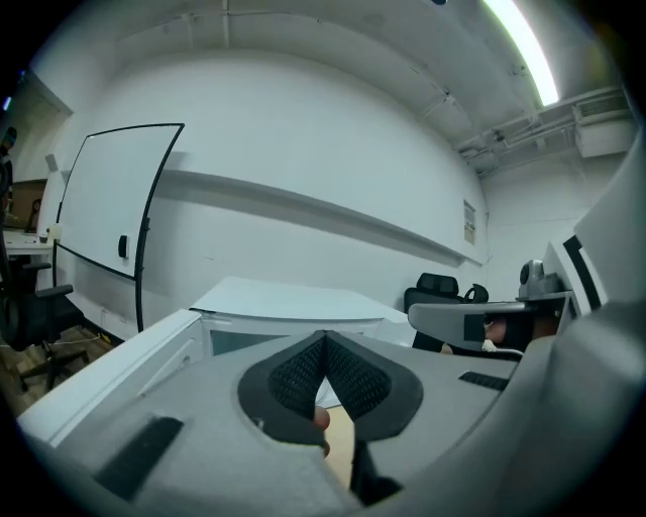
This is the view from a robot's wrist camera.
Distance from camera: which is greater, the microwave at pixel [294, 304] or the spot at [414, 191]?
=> The spot at [414, 191].
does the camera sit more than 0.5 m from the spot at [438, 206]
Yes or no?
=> Yes.
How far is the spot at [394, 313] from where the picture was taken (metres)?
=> About 0.342 m.
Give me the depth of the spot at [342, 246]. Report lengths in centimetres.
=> About 110.9 cm.
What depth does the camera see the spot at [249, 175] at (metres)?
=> About 0.778 m.
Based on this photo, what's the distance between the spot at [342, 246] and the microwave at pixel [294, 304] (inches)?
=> About 33.5 in.
